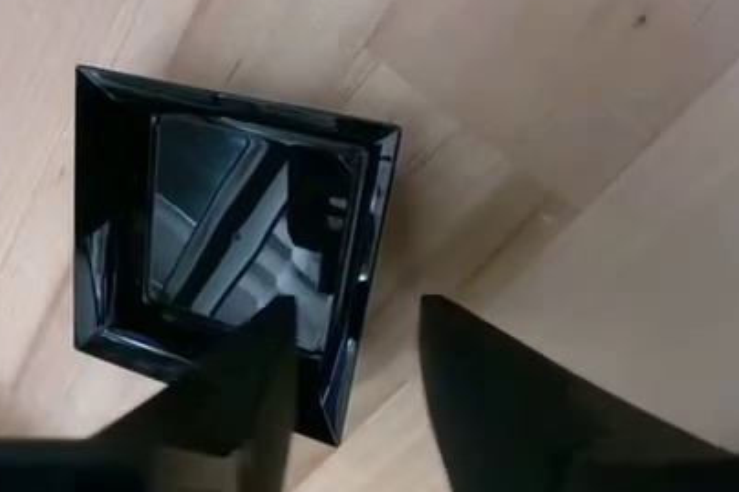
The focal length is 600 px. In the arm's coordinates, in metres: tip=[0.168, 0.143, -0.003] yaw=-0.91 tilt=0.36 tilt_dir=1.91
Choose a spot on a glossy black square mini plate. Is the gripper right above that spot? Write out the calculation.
Glossy black square mini plate: at (233, 185)
Where the gripper would land: (340, 320)
Error right in the picture ≈ -0.022 m
Error up in the picture ≈ 0.024 m
Picture right, in the arm's axes = (cos(yaw), sin(yaw)) = (cos(-0.91), sin(-0.91)) = (0.614, -0.790)
Picture up, in the arm's axes = (-sin(yaw), cos(yaw)) = (0.790, 0.614)
Move = error right * picture right + error up * picture up = -0.022 * (0.614, -0.790) + 0.024 * (0.790, 0.614) = (0.005, 0.032) m
New position = tip + move = (0.168, 0.143) + (0.005, 0.032) = (0.173, 0.175) m
Distance to move = sqrt(0.005^2 + 0.032^2) = 0.032 m
Lined up (within 0.02 m)? 0.032 >= 0.02, so no
